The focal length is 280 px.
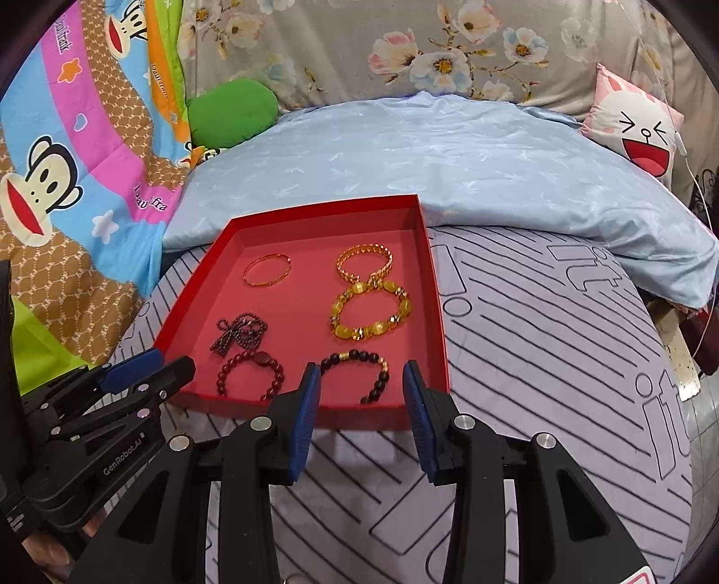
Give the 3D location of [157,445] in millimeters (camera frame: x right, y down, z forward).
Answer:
(-90, 63, 86)

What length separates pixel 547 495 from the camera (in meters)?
0.044

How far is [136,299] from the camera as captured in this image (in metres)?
0.341

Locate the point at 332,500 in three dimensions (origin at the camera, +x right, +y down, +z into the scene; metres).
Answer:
(-0.019, 0.129, 0.147)

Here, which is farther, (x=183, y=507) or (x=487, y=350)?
(x=487, y=350)

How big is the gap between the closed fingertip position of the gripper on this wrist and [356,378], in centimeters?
8.1

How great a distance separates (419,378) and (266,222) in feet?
0.983

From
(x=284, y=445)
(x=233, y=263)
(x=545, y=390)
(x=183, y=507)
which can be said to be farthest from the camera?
(x=233, y=263)

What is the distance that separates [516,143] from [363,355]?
57.2 cm

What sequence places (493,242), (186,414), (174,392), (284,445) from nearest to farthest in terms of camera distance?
(284,445) < (174,392) < (186,414) < (493,242)

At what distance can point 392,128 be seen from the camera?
569 millimetres

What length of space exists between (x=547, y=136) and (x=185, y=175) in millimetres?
921

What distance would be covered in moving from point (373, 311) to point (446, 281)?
0.254ft

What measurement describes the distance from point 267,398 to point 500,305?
21.5 centimetres

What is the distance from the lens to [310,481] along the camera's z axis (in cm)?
15.8

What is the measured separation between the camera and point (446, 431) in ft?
0.250

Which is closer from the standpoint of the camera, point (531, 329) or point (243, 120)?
point (531, 329)

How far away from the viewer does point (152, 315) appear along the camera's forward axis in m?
0.302

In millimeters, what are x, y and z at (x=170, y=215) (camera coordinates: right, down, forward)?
(-353, -161, 410)

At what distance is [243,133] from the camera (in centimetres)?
74.8

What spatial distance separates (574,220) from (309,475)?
0.404 meters

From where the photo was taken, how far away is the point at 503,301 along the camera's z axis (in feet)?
0.766

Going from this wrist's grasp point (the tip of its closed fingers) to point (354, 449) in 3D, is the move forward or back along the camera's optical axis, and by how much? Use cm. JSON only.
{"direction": "forward", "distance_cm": 4.2}

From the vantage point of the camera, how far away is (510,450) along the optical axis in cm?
6.9

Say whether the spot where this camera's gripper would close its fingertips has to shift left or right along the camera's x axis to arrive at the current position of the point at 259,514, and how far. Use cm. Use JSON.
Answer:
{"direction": "left", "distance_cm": 2.3}

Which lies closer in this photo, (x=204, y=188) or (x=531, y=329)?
(x=531, y=329)

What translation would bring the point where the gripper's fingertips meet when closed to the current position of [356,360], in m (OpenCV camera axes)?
(-0.005, 0.009, 0.088)
